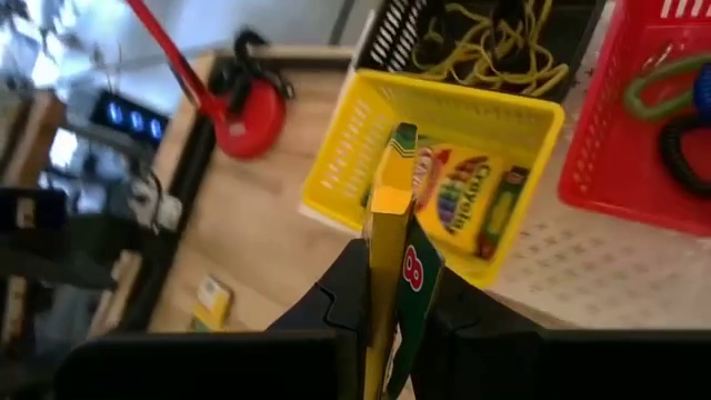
(1) Next: the point at (262,303) or the red tray at (606,145), which is closer to the camera? Tell me briefly.
Solution: The red tray at (606,145).
(2) How far does the camera sit from the black tray at (391,32) (cm)? Tell me briefly.
Solution: The black tray at (391,32) sits about 29.8 centimeters away.
(3) I need the actual distance from the yellow tray at (346,140) to the red tray at (606,145), not the on-screen one. Use cm. Tell me briefly.
Solution: My estimate is 17.7 centimeters.
(4) Is the yellow tray at (346,140) nearer the camera than the point at (557,285) is? (Y/N)
Solution: N
(5) depth from camera for the point at (632,42)
Use cm. Tell me briefly.
Solution: It's roughly 22.2 centimeters from the lens.
